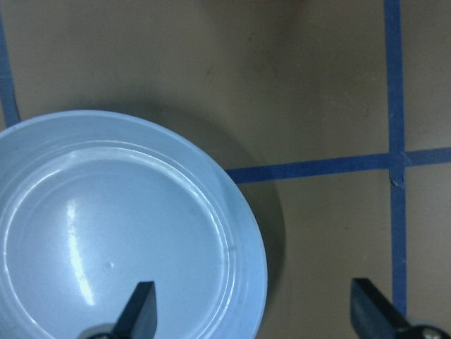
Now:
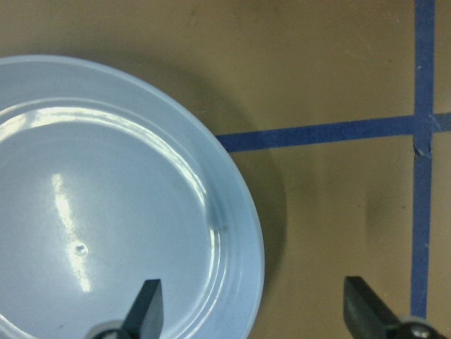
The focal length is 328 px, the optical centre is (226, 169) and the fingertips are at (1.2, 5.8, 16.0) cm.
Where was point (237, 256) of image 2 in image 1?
[243, 271]
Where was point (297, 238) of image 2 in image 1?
[294, 256]
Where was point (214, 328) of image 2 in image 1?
[224, 334]
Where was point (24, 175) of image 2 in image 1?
[64, 203]
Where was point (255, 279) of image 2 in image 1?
[260, 291]
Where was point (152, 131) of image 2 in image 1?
[174, 166]
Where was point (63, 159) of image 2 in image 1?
[98, 190]
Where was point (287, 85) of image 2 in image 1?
[284, 129]
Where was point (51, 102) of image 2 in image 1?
[90, 144]
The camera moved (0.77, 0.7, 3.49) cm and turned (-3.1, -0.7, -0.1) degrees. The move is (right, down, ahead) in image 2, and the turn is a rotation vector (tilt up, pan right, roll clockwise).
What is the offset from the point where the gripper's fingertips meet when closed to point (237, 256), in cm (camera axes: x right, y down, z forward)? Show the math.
Same point in image 1: (243, 271)
Lens distortion: small
Without the rotation = (243, 271) rotated by (3.1, 0.7, 0.1) degrees = (247, 252)
Parallax in x = 247 - 237 = 10 px
Pixels from centre = 247 - 226 = 21 px
Depth = (focal length * move right - pixels from centre * move ahead) / parallax = (328 * 0.77 - 21 * 3.49) / 10 = (252.56 - 73.29) / 10 = 179.27 / 10 = 17.9 cm
Right of the camera = (x - centre x) * depth / focal length = (237 - 226) * 17.9 / 328 = 0.6 cm
Down from the camera = (y - centre y) * depth / focal length = (256 - 169) * 17.9 / 328 = 4.7 cm
Offset = (right, down, depth) - fingertips = (0.6, 4.7, 17.9) - (1.2, 5.8, 16.0) = (-0.6, -1.1, 1.9) cm
Is that point where the fingertips would close? no
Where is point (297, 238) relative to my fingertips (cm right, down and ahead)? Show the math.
Same point in image 1: (294, 256)
Lens distortion: small
Without the rotation = (294, 256) rotated by (3.1, 0.7, 0.1) degrees = (297, 238)
Parallax in x = 297 - 297 = 0 px, too small to triangulate
Depth: about 18.4 cm
Right of the camera = (x - centre x) * depth / focal length = (297 - 226) * 18.4 / 328 = 4.0 cm
Down from the camera = (y - centre y) * depth / focal length = (238 - 169) * 18.4 / 328 = 3.9 cm
Offset = (right, down, depth) - fingertips = (4.0, 3.9, 18.4) - (1.2, 5.8, 16.0) = (2.8, -1.9, 2.4) cm
Is that point where the fingertips would close? no
